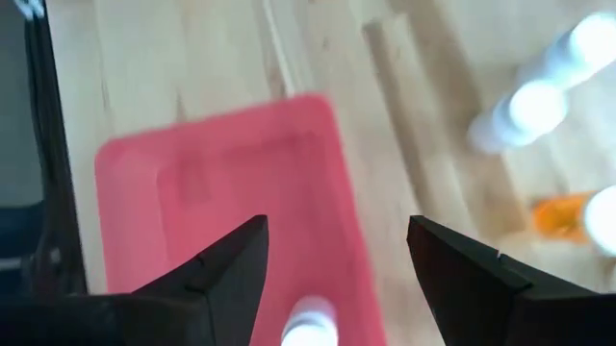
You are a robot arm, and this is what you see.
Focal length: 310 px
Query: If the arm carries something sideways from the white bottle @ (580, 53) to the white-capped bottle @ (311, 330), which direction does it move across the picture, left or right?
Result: left
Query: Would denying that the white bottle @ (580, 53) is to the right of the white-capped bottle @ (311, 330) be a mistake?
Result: yes
